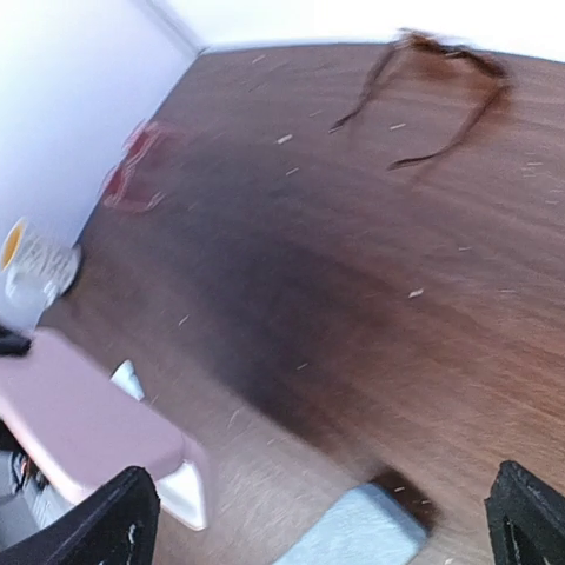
### does the light-blue cloth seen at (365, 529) fall within 0.4 m of gripper tips
Yes.

